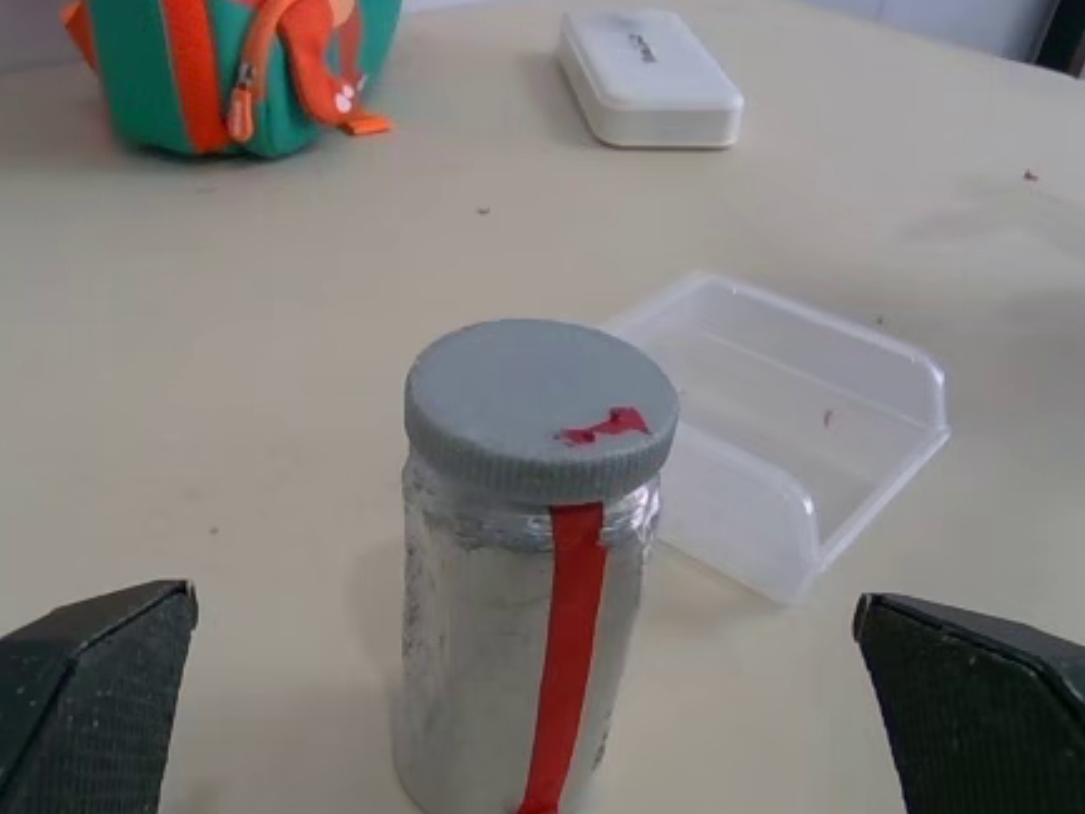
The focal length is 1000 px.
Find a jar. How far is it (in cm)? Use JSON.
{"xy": [541, 423], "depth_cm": 17.1}
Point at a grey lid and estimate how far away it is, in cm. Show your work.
Location: (501, 393)
Edge pixels: (405, 412), (676, 412)
Size in the image = 676 - 405 = 271 px
Actual size ≈ 4.8 cm
Depth = focal length · actual size / size in the image = 1000 · 4.8 / 271 = 17.7 cm
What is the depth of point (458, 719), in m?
0.201
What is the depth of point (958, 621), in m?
0.088
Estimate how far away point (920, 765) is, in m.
0.090
